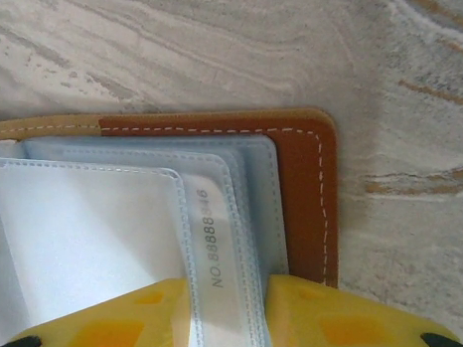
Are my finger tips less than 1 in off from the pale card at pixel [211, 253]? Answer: yes
